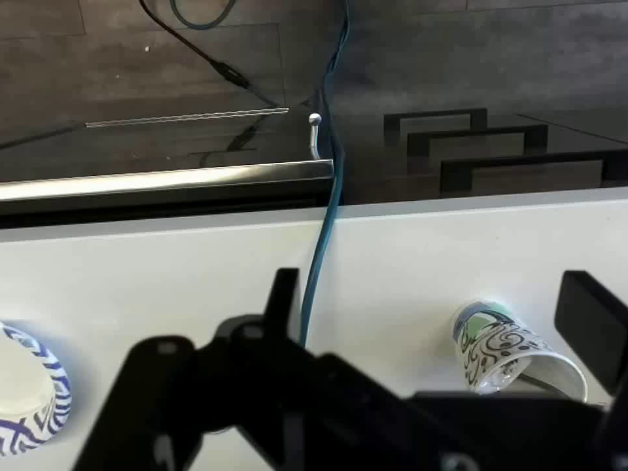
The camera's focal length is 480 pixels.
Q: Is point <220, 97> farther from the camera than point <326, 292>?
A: yes
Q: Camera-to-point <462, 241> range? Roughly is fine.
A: 428 millimetres
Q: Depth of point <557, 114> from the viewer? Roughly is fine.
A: 1130 millimetres
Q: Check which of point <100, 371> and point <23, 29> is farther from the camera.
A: point <23, 29>
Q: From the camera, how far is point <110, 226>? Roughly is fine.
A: 447 millimetres
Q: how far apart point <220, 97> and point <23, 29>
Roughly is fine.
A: 473 millimetres
